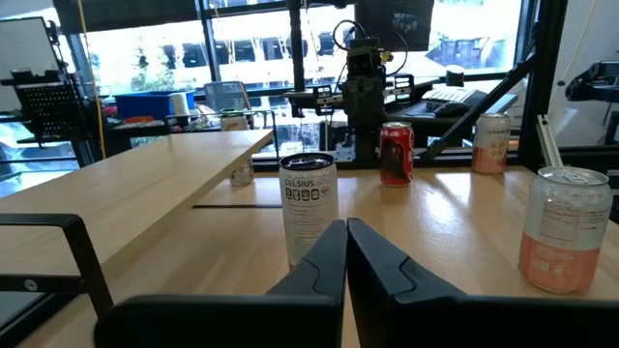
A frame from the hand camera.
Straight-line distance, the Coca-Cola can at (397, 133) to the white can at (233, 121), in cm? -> 33.6cm
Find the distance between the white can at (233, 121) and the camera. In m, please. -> 0.661m
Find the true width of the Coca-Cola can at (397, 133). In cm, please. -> 6.1cm
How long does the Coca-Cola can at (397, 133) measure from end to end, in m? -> 0.124m
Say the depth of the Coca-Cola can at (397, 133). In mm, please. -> 591mm
